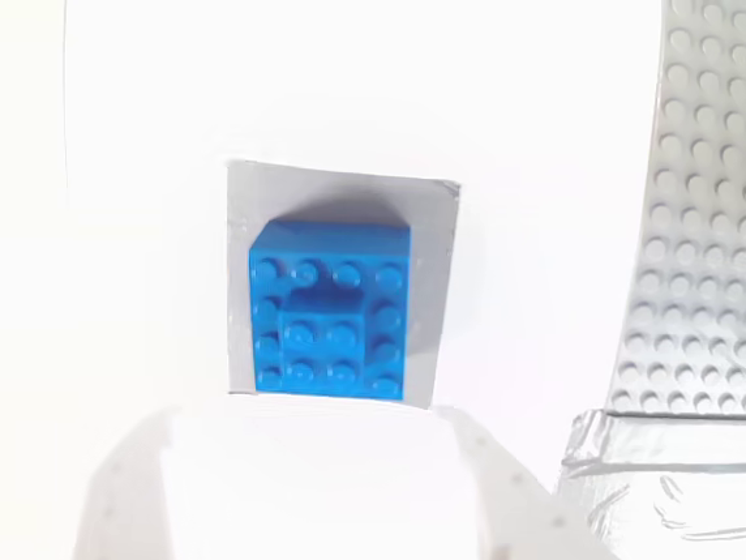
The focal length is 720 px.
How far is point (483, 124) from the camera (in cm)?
14.7
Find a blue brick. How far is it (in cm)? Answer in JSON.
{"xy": [331, 310], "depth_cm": 13.7}
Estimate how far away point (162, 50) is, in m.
0.146
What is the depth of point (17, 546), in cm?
21.4
